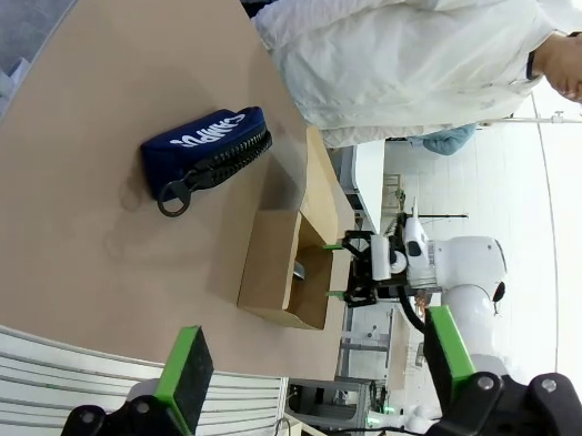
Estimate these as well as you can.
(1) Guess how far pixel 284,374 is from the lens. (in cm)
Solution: Approximately 87.0 cm.
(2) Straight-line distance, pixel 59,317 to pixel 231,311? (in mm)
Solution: Approximately 346 mm.
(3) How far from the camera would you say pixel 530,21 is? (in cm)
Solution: Approximately 67.5 cm.
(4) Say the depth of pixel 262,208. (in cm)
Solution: Approximately 76.8 cm.
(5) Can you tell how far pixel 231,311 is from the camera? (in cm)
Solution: Approximately 66.5 cm.
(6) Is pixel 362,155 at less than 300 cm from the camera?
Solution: Yes.
